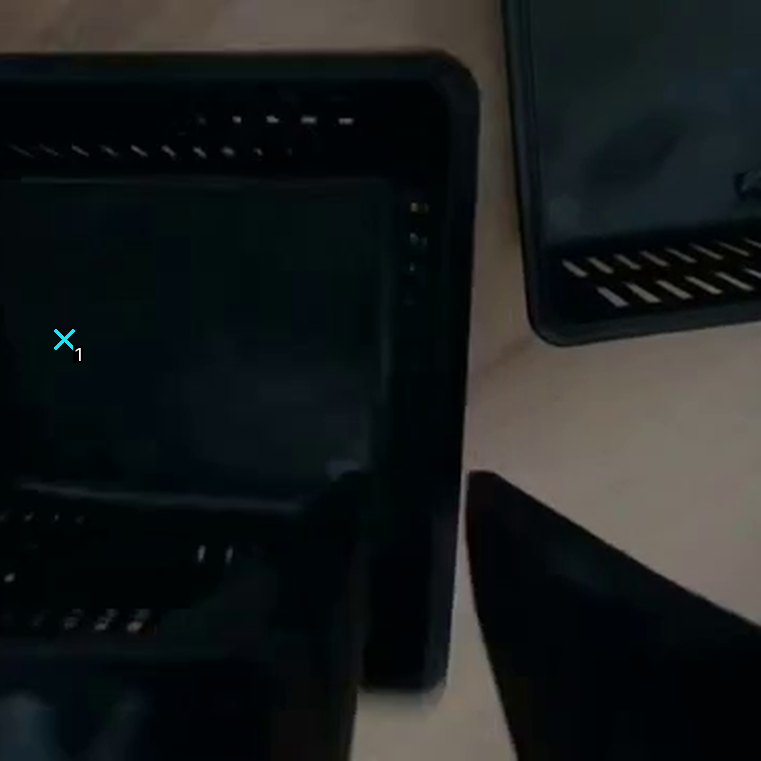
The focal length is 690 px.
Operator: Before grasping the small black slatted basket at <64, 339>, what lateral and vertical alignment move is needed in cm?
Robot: left: 8.9; up: 0.6
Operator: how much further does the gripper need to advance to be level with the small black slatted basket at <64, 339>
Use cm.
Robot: 7.6
